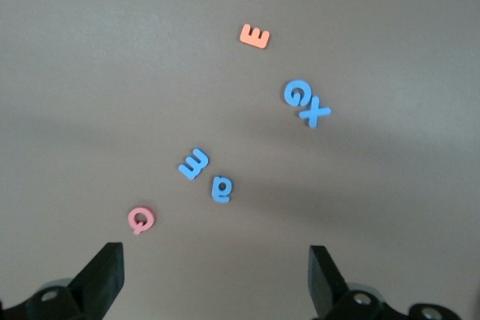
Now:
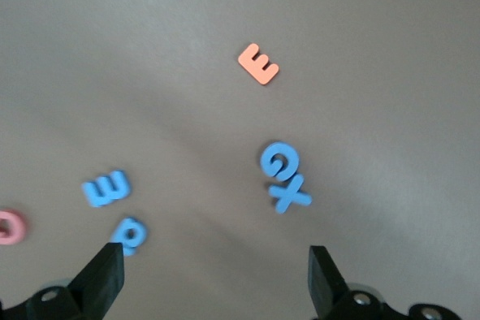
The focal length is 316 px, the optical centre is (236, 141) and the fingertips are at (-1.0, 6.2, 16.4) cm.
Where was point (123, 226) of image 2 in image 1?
[215, 183]
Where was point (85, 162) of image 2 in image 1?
[173, 152]
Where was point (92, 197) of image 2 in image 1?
[187, 173]
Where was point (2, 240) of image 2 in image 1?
[143, 228]
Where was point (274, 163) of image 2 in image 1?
[294, 96]
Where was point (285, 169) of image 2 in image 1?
[304, 96]
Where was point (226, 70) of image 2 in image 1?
[235, 50]
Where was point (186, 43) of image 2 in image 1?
[202, 45]
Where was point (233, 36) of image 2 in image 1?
[229, 25]
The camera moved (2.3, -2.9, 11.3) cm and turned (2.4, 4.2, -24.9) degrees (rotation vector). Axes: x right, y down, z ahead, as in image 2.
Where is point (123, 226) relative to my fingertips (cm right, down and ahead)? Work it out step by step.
Same point in image 1: (215, 183)
Lens distortion: small
With the camera's turn undone = (215, 183) rotated by (-2.4, -4.2, 24.9) degrees = (173, 179)
Parallax in x = 173 - 123 = 50 px
Pixels from centre = 173 - 236 = -63 px
Depth = (focal length × move right - pixels from centre × move ahead) / parallax = (316 × 2.3 - (-63) × 11.3) / 50 = (726.8 - (-711.9)) / 50 = 1438.7 / 50 = 28.8 cm
Right of the camera = (x - centre x) × depth / focal length = (123 - 236) × 28.8 / 316 = -10.3 cm
Down from the camera = (y - centre y) × depth / focal length = (226 - 141) × 28.8 / 316 = 7.7 cm
Offset = (right, down, depth) - fingertips = (-10.3, 7.7, 28.8) - (-1.0, 6.2, 16.4) = (-9.3, 1.5, 12.4) cm
If I closed now, would that point be between the fingertips? no
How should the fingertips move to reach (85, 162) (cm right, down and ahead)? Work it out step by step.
Same point in image 1: (173, 152)
Lens distortion: small
With the camera's turn undone = (173, 152) rotated by (-2.4, -4.2, 24.9) degrees = (148, 132)
Parallax in x = 148 - 85 = 63 px
Pixels from centre = 148 - 236 = -88 px
Depth = (focal length × move right - pixels from centre × move ahead) / parallax = (316 × 2.3 - (-88) × 11.3) / 63 = (726.8 - (-994.4)) / 63 = 1721.2 / 63 = 27.3 cm
Right of the camera = (x - centre x) × depth / focal length = (85 - 236) × 27.3 / 316 = -13.0 cm
Down from the camera = (y - centre y) × depth / focal length = (162 - 141) × 27.3 / 316 = 1.8 cm
Offset = (right, down, depth) - fingertips = (-13.0, 1.8, 27.3) - (-1.0, 6.2, 16.4) = (-12.0, -4.4, 10.9) cm
If I closed now, would that point be between the fingertips? no
